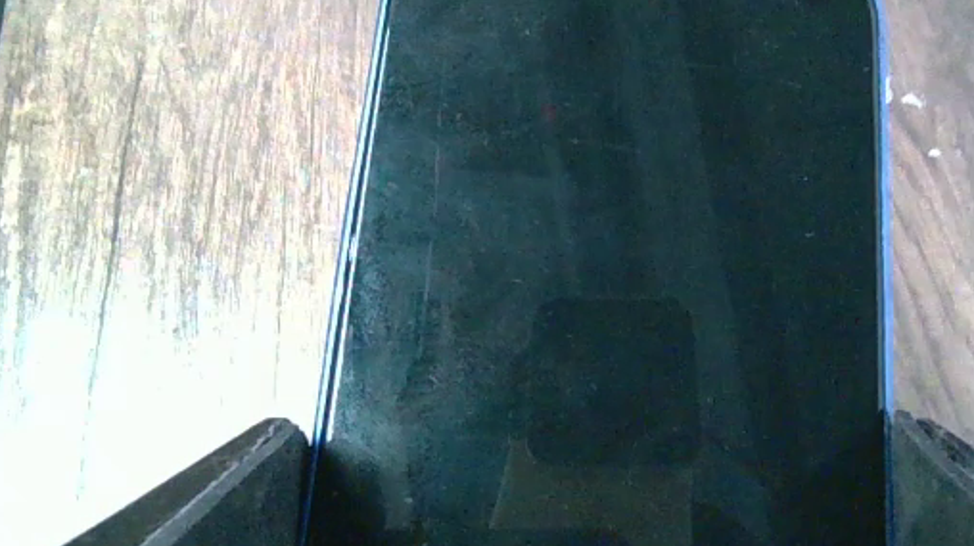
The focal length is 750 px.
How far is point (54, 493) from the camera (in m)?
0.206
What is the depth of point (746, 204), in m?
0.097
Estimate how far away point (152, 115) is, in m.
0.258
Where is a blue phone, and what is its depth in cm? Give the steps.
Position in the image: (606, 236)
Edges: (336, 286), (884, 286)
Apparent size = 884 - 336 = 548 px
Real size ≈ 6.9 cm
Distance from the camera = focal length · real size / apparent size = 750 · 6.9 / 548 = 9.4 cm
